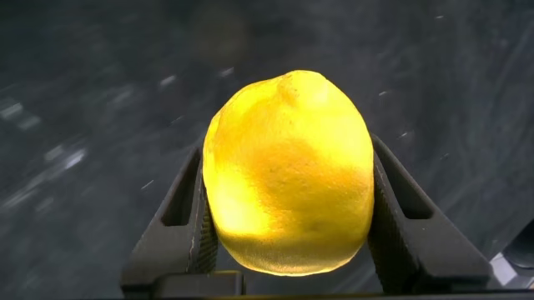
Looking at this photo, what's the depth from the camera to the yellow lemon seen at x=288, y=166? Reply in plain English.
The yellow lemon seen at x=288, y=166 is at a depth of 7.4 cm.
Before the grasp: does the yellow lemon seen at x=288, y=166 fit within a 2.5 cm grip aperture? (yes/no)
No
